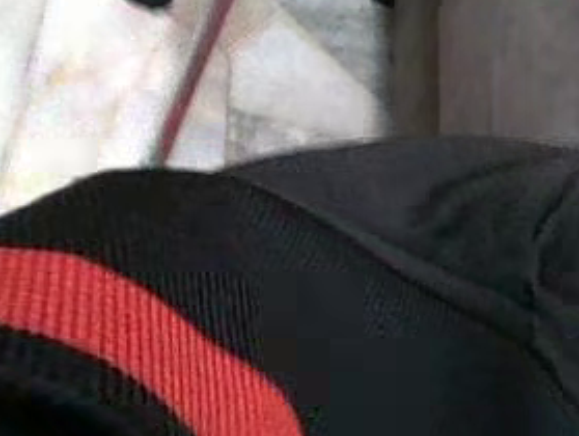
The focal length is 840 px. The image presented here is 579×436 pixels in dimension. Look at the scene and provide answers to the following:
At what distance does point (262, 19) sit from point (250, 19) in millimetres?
18

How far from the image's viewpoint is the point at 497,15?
2.645ft

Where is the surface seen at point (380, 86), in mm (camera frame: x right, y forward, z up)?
(122, 1140, 177)

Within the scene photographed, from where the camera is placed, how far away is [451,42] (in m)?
0.874

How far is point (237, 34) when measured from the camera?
1067mm

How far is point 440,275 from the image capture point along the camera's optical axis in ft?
0.454

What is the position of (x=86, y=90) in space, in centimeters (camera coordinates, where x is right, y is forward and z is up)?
(-23.1, 96.0, 14.4)

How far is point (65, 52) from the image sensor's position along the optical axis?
0.963 m

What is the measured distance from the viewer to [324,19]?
44.65 inches

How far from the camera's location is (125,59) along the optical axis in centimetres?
99.4

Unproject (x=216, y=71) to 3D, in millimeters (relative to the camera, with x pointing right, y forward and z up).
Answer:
(-90, 1040, 179)

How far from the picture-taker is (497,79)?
30.66 inches

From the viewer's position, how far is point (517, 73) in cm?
76.1
